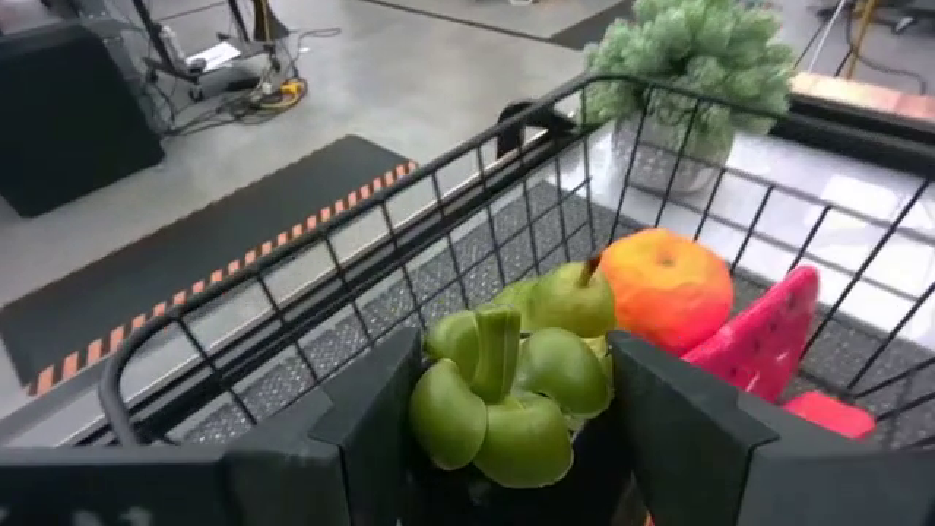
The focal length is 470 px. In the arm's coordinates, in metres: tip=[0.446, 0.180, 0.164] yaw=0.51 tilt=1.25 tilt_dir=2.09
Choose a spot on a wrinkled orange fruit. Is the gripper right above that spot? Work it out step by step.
Wrinkled orange fruit: pixel (666, 275)
Spot straight below the gripper: (515, 349)
Offset right in the image ≈ 0.088 m
Offset up in the image ≈ 0.114 m
Image right, in the arm's axes = (cos(yaw), sin(yaw)) = (cos(0.51), sin(0.51)) = (0.873, 0.488)
Image up, in the arm's axes = (-sin(yaw), cos(yaw)) = (-0.488, 0.873)
Move = offset right * image right + offset up * image up = 0.088 * (0.873, 0.488) + 0.114 * (-0.488, 0.873) = (0.021, 0.142) m
New position = tip + move = (0.446, 0.180) + (0.021, 0.142) = (0.467, 0.322) m
Length of the move = sqrt(0.021^2 + 0.142^2) = 0.144 m
Lined up (within 0.02 m)? 0.144 >= 0.02, so no
